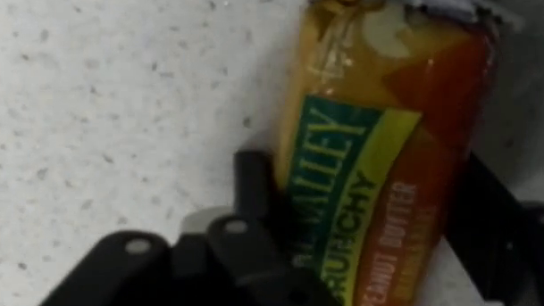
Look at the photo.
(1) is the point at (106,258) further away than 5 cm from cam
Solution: yes
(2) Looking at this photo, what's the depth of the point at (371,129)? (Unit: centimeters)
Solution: 13.7 cm
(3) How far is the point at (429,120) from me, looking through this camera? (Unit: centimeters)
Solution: 13.6 cm
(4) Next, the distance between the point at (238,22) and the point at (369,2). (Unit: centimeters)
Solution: 3.5 cm
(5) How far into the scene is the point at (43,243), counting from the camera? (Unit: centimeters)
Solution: 17.4 cm
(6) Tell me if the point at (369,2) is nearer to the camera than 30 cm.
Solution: yes
